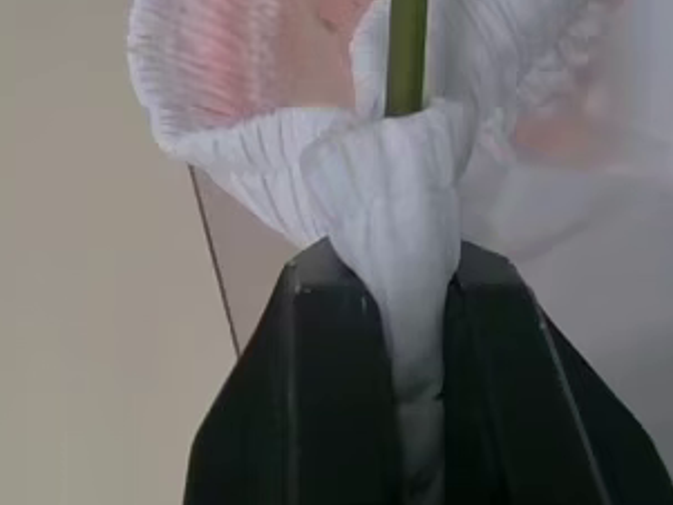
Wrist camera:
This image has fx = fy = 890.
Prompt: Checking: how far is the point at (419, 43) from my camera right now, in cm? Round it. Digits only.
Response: 8

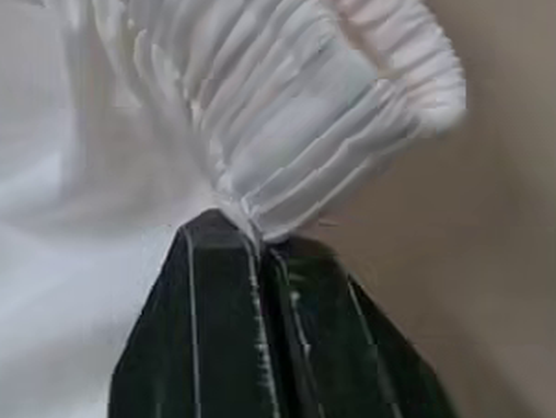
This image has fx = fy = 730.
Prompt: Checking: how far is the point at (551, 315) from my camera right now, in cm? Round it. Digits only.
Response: 10

